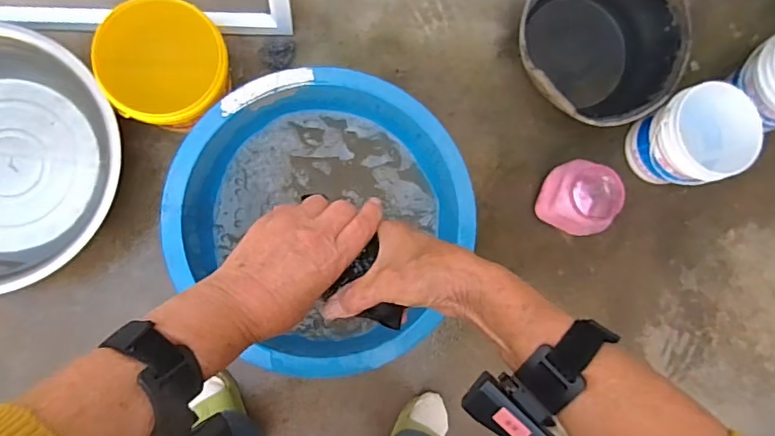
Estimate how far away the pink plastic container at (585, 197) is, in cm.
114.8
